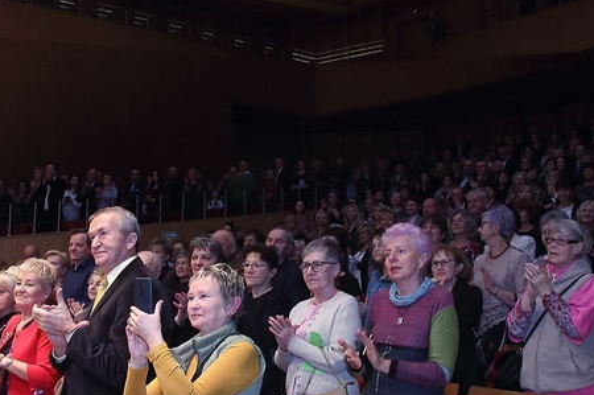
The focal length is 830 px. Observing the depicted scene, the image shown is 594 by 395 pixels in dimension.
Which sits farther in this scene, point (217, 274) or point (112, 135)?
point (112, 135)

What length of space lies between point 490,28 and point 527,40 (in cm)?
83

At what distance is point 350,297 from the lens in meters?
2.64

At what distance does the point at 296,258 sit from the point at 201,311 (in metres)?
2.91

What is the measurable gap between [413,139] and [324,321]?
12.8 meters

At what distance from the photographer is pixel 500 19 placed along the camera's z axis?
42.7 feet

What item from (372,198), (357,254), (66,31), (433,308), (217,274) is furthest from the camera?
(66,31)

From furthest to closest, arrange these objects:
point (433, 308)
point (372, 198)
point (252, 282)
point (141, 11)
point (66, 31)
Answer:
point (141, 11), point (66, 31), point (372, 198), point (252, 282), point (433, 308)

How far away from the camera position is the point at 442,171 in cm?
913

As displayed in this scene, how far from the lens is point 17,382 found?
2769mm

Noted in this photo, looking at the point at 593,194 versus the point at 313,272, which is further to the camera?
the point at 593,194

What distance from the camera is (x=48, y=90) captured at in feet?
36.7

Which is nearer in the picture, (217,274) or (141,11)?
(217,274)

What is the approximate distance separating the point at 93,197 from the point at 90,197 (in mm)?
35

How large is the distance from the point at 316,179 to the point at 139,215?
7.99ft

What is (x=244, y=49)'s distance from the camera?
1405 centimetres

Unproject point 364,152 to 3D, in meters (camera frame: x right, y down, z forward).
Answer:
(1.24, -0.81, 15.37)

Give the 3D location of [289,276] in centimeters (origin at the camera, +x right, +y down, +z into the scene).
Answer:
(-3, 36, 381)

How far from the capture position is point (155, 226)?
10.1 m

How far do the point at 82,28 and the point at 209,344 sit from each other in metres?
10.1

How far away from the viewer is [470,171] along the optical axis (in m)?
8.35

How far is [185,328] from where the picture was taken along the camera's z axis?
3697mm

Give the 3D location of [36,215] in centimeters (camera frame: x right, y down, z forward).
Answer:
(-293, 21, 921)
